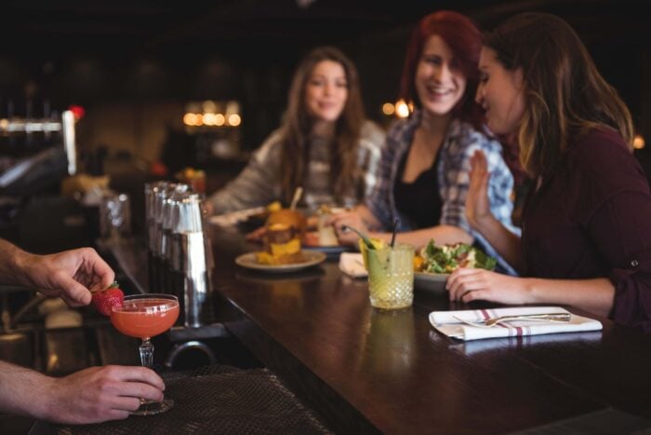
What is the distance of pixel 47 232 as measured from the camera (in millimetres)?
4488

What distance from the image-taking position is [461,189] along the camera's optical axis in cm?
299

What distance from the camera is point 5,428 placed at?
1.80 metres

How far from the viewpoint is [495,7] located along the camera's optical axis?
7594mm

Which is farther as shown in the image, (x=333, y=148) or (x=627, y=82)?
(x=627, y=82)

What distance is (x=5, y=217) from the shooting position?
462 centimetres

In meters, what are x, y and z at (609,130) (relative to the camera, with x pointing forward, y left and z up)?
(2.23, -0.79, 0.24)

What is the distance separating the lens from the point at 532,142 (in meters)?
2.33

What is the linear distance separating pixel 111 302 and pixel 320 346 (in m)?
0.49

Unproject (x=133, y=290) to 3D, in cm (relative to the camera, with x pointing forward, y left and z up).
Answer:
(280, 67, -25)

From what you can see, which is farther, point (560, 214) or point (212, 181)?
point (212, 181)

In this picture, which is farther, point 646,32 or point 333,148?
point 646,32

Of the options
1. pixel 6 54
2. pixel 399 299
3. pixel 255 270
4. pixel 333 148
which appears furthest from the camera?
pixel 6 54

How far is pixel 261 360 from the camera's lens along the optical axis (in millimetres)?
1984

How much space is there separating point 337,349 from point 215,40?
12508 mm

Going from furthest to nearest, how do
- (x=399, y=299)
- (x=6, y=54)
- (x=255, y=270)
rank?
(x=6, y=54) > (x=255, y=270) > (x=399, y=299)

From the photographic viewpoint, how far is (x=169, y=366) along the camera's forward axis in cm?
219

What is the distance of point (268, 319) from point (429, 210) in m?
1.40

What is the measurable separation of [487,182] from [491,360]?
1090 millimetres

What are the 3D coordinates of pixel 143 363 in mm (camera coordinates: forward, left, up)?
(1758, 400, -321)

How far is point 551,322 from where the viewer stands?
1.81 metres

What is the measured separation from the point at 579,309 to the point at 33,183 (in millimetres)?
3439

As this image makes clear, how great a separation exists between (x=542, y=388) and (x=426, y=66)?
6.60 feet
